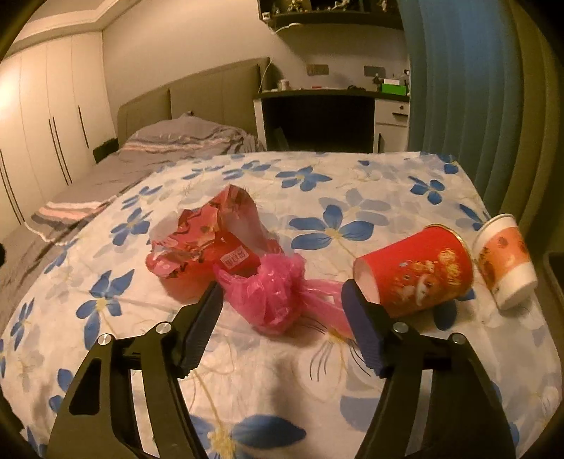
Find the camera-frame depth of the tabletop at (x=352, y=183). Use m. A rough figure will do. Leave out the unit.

0.35

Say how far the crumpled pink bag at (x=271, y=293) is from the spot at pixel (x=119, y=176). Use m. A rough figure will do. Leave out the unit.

1.37

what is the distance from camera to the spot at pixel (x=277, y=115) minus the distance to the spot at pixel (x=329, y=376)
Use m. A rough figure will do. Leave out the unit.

1.26

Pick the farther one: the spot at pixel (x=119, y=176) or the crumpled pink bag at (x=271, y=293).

spot at pixel (x=119, y=176)

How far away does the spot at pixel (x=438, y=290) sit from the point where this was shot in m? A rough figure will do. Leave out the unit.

0.12

